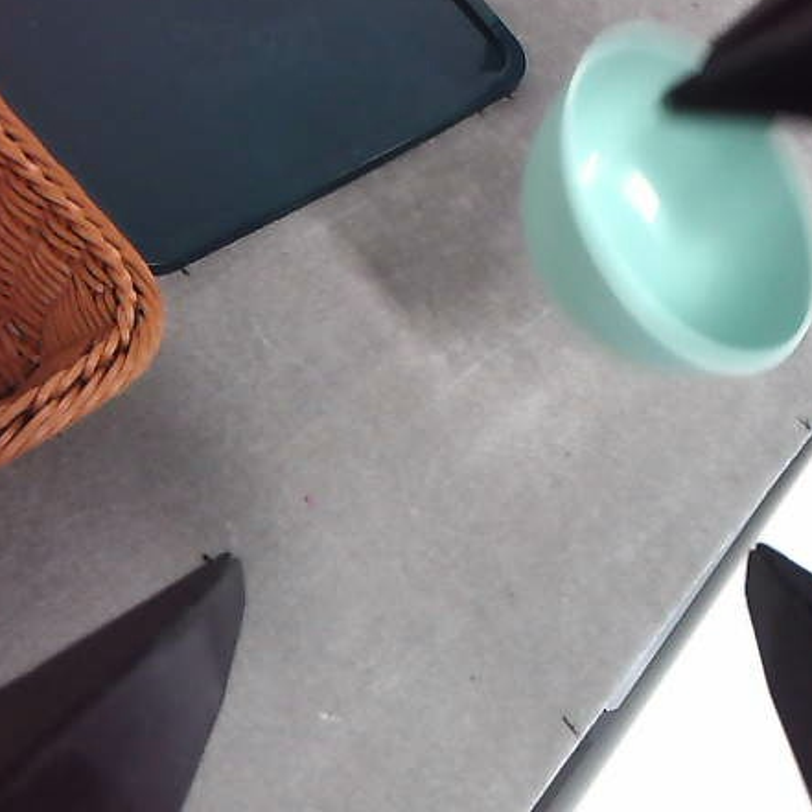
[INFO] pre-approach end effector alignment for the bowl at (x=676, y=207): right by 7.7 cm, up by 1.0 cm
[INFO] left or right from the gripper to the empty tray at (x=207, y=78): left
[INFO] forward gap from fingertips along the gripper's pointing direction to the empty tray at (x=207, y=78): 31.4 cm
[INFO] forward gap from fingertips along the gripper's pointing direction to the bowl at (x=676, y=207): 26.4 cm
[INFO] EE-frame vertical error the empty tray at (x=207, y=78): up by 6.2 cm
